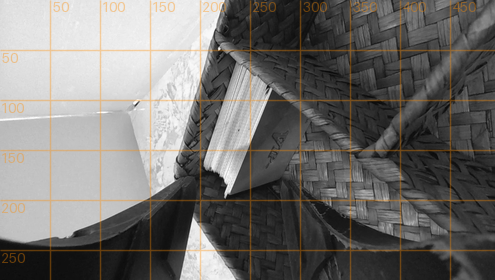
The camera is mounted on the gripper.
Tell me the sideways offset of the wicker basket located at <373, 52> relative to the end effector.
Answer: 0.080 m right.
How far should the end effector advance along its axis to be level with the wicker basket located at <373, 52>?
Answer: 0.056 m.
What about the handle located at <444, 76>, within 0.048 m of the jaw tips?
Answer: No.
